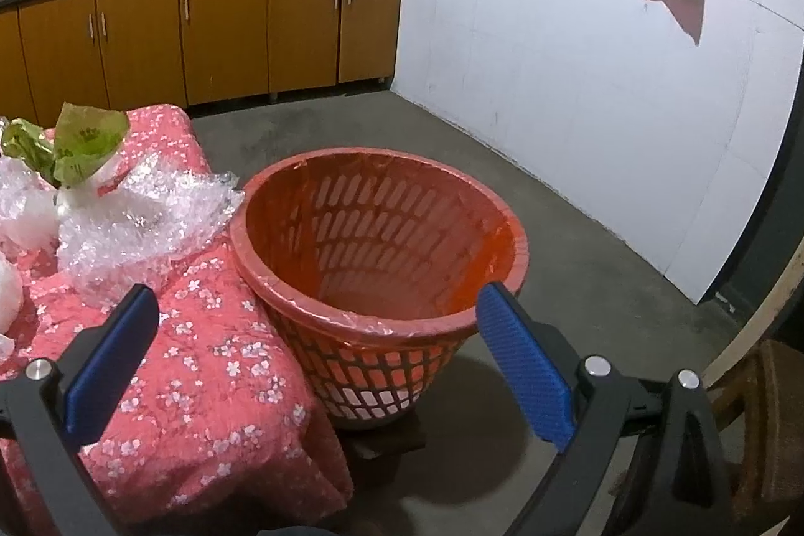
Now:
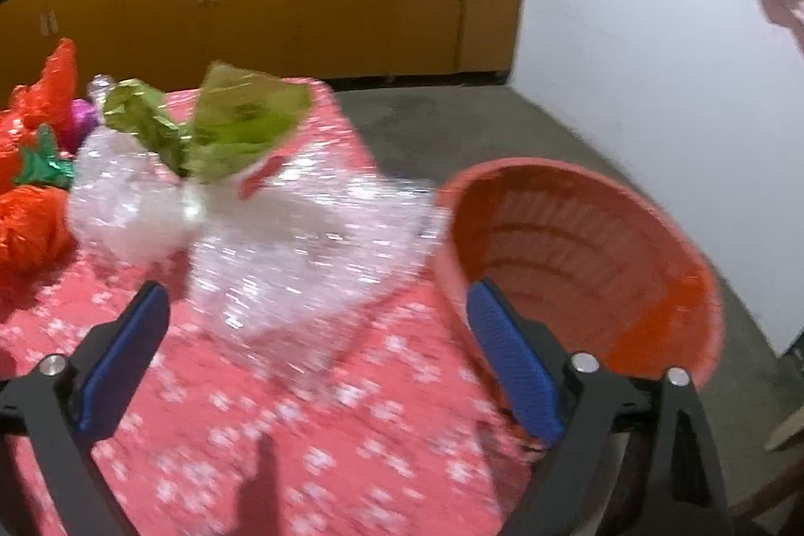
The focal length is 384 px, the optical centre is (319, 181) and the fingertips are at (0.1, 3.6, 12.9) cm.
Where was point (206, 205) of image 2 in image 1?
[70, 203]
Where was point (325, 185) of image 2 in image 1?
[158, 184]
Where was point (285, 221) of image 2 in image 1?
[123, 209]
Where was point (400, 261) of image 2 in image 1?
[203, 230]
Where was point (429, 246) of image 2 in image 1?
[227, 219]
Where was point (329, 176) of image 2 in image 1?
[161, 177]
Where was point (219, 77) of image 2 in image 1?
[67, 112]
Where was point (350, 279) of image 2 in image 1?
[165, 243]
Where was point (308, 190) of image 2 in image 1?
[145, 188]
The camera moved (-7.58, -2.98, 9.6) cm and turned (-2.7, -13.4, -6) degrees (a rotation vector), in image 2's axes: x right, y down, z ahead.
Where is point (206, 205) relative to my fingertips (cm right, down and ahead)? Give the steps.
Match in image 1: (70, 203)
Lens distortion: significant, but it mostly cancels in the depth
Corrected for the turn = (70, 203) rotated by (2.7, 13.4, 6) degrees = (183, 165)
Disparity in y = 165 - 205 = -40 px
Pixels from centre = 165 - 181 = -16 px
Depth = (focal length * move down - pixels from centre * move ahead) / disparity = (384 * (-2.98) - (-16) * 9.6) / (-40) = (-1144.32 - (-153.6)) / (-40) = -990.72 / (-40) = 24.8 cm
Right of the camera ~ -7.6 cm
Down from the camera ~ 1.6 cm
From the fingertips = (right, down, depth) - fingertips = (-7.6, 1.6, 24.8) - (0.1, 3.6, 12.9) = (-7.7, -2.0, 11.9) cm
Would closing now pinch that exact spot? no
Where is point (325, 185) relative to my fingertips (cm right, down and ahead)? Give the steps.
Match in image 1: (158, 184)
Lens distortion: too large to triangulate
Estimated depth ~ 27.5 cm
Right of the camera = (x - centre x) * depth / focal length = (325 - 319) * 27.5 / 384 = 0.4 cm
Down from the camera = (y - centre y) * depth / focal length = (185 - 181) * 27.5 / 384 = 0.3 cm
From the fingertips = (right, down, depth) - fingertips = (0.4, 0.3, 27.5) - (0.1, 3.6, 12.9) = (0.3, -3.3, 14.6) cm
Would closing now pinch that exact spot? no
